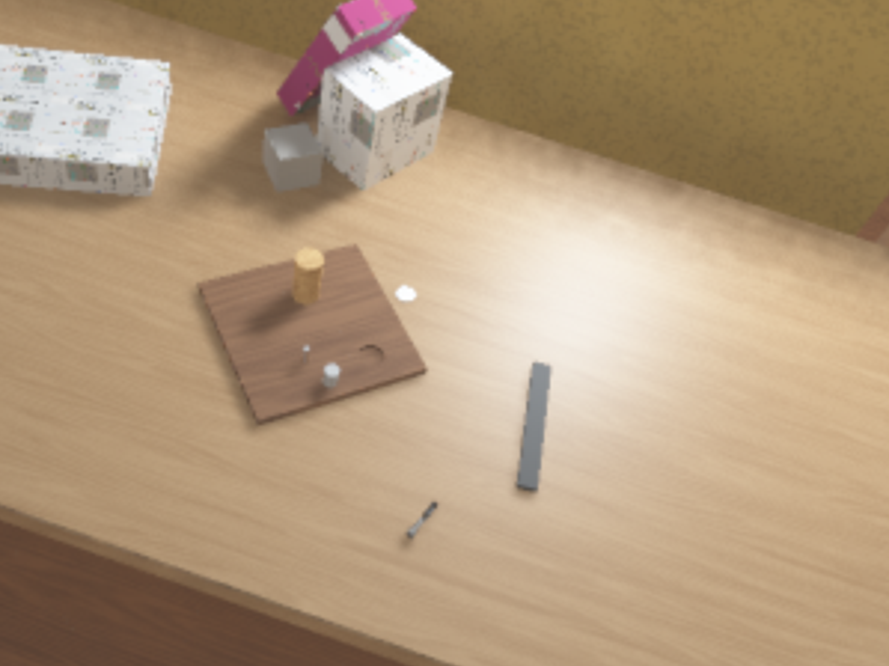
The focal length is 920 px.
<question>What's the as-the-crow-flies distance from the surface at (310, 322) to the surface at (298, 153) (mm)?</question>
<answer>197 mm</answer>
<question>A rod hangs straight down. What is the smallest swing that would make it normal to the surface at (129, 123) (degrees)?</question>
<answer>0 degrees</answer>
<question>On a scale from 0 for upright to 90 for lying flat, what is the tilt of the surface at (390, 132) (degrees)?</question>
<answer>0 degrees</answer>
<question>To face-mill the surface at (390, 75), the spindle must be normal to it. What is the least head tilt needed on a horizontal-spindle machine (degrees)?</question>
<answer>90 degrees</answer>
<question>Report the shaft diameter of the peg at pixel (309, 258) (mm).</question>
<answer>26 mm</answer>
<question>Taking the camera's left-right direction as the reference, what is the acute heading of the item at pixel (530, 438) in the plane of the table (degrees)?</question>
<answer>81 degrees</answer>
